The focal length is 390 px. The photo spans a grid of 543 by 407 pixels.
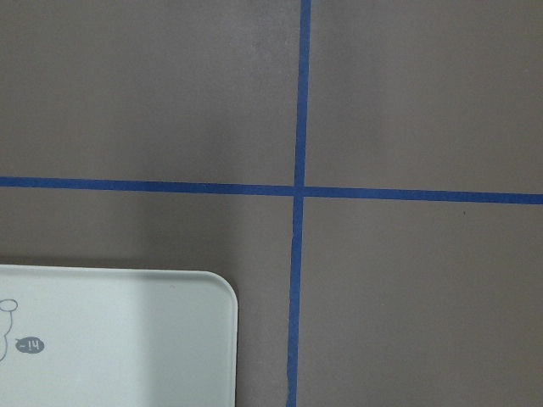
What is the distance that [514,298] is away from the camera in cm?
38.5

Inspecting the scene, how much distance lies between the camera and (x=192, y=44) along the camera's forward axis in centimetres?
38.9

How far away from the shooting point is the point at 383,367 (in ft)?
1.26

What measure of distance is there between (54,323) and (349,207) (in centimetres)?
31.1

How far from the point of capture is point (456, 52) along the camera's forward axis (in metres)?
0.39

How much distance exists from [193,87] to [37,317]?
272 millimetres

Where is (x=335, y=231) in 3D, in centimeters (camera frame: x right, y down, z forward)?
(6.3, 2.9, 38.5)

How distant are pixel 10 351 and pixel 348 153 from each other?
38.4 cm

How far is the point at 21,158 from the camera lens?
1.268 ft

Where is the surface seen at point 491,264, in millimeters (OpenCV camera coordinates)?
(217, 61, 385)

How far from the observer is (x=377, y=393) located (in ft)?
1.25

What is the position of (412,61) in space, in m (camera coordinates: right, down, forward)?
(0.140, -0.140, 0.388)

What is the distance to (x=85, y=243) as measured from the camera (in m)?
0.39

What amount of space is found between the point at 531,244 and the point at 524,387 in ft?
0.46

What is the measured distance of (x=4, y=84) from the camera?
0.39 meters

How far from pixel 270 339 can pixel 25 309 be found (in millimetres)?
242

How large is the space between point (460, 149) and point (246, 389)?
1.037 ft

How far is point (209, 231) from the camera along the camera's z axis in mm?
385
